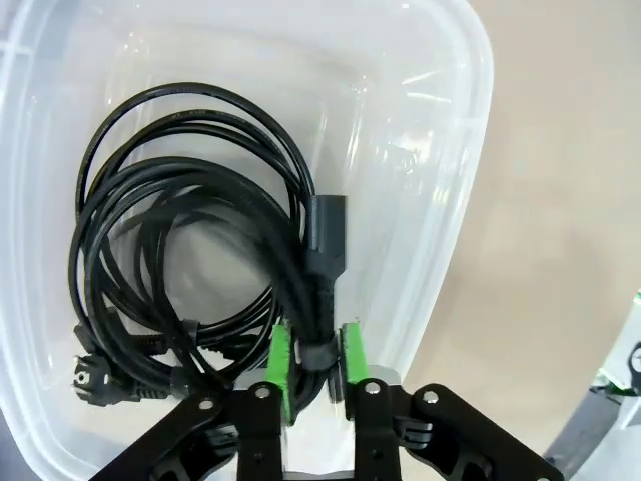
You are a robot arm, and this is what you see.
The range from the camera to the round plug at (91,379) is 19.3 centimeters.
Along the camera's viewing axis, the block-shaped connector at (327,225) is 13.5 centimeters out.
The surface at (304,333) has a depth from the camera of 13.8 centimeters.
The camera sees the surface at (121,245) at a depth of 21.5 centimeters.
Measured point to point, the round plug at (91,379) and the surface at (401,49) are 29.8 centimeters apart.
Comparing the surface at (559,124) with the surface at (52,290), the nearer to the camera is the surface at (52,290).
